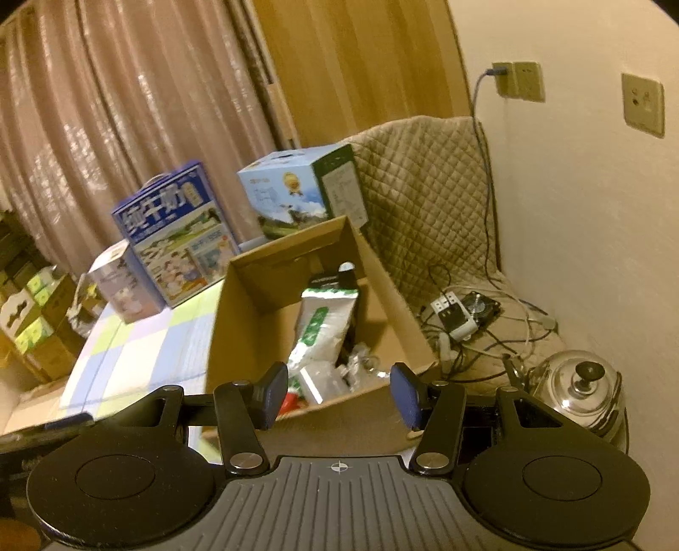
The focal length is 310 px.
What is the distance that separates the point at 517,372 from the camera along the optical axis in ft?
1.768

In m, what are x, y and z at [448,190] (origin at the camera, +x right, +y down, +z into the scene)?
(0.310, -0.286, 0.819)

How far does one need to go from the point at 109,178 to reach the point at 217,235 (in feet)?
4.306

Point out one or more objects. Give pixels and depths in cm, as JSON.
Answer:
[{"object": "black packet", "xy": [335, 278], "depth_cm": 53.5}, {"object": "steel kettle", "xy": [582, 390], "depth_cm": 41.1}, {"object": "light blue milk carton", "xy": [306, 191], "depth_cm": 61.9}, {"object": "tall blue milk carton", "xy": [178, 233], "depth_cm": 64.4}, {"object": "quilted chair", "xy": [425, 204], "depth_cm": 83.2}, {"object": "power strip", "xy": [452, 316], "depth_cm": 80.8}]

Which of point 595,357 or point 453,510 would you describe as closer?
point 453,510

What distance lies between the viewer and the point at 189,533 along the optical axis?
0.036m

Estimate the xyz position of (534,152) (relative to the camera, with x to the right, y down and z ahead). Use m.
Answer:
(0.464, -0.333, 0.591)

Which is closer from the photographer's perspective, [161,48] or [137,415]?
[137,415]

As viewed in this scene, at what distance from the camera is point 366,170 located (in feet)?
2.520

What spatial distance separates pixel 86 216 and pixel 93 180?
0.767 ft

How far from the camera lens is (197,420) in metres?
0.086

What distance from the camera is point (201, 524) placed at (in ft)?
0.126

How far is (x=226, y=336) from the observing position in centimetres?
39.6

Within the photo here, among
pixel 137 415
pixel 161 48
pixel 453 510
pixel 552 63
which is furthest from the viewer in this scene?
pixel 161 48

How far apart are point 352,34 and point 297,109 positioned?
252 mm

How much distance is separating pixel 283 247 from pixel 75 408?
0.621 metres

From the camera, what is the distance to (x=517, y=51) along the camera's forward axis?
18.23 inches

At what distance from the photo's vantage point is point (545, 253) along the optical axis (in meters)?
0.703
